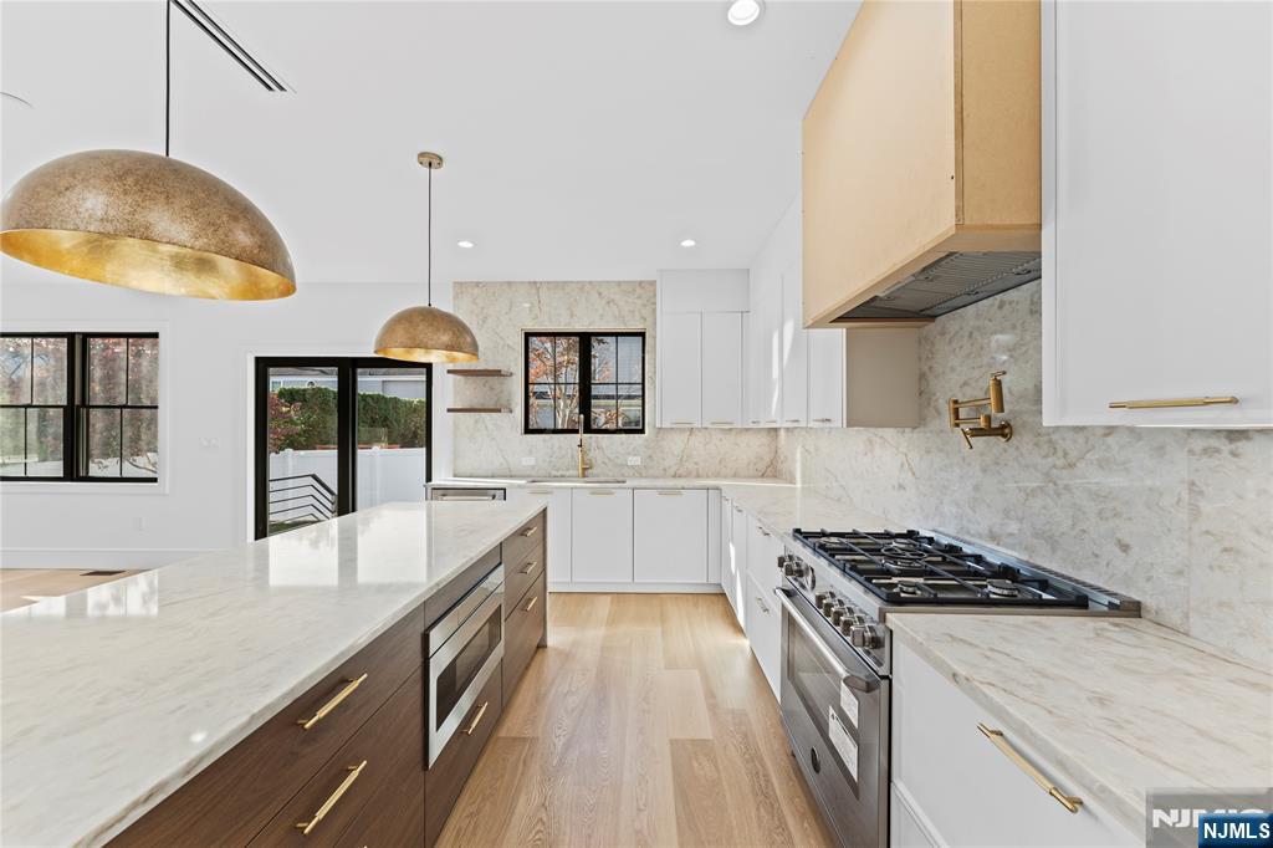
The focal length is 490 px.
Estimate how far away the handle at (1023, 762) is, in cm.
77.4
